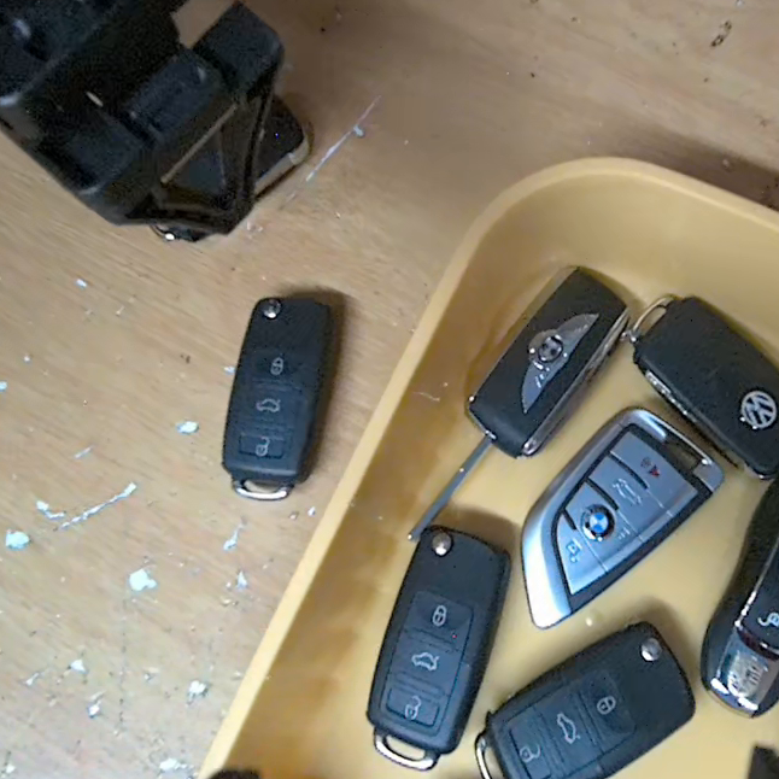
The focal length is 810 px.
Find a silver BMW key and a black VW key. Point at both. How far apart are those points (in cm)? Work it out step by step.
Silver BMW key: at (642, 476), depth ≈ 27.7 cm
Black VW key: at (457, 577), depth ≈ 26.9 cm
Gap across the image ≈ 7.0 cm
Depth gap = 27.7 - 26.9 = 0.8 cm
Total distance = sqrt(gap across the image^2 + depth gap^2) = sqrt(7.0^2 + 0.8^2) = 7.0 cm
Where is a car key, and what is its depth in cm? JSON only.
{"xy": [609, 702], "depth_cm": 25.5}
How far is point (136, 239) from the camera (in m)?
0.330
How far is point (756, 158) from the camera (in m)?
0.329
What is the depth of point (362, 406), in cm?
30.5
